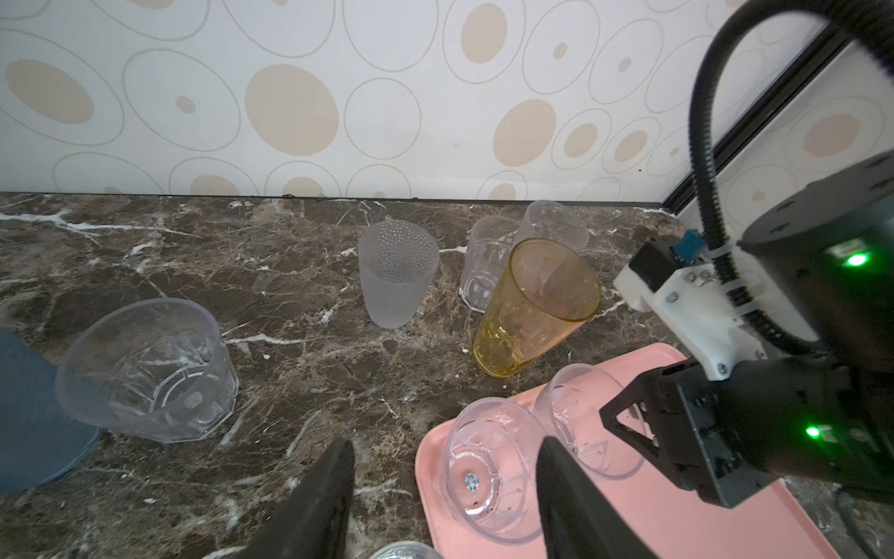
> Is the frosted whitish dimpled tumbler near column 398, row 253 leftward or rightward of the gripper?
left
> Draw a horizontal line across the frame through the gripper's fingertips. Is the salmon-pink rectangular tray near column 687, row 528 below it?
Yes.
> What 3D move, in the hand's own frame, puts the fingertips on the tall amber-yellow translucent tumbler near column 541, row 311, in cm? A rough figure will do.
right by 8, down by 4 and forward by 14
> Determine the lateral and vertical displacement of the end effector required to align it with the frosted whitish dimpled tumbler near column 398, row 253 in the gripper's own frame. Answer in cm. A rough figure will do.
left by 4 and down by 3
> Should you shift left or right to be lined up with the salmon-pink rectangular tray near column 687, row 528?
right
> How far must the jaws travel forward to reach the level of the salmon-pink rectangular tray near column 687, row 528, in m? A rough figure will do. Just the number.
0.11
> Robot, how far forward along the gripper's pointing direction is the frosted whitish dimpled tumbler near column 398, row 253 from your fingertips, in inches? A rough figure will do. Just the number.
9
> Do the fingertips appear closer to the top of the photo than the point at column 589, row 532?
Yes.
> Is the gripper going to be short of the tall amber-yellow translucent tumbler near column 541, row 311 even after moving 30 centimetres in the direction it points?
No.
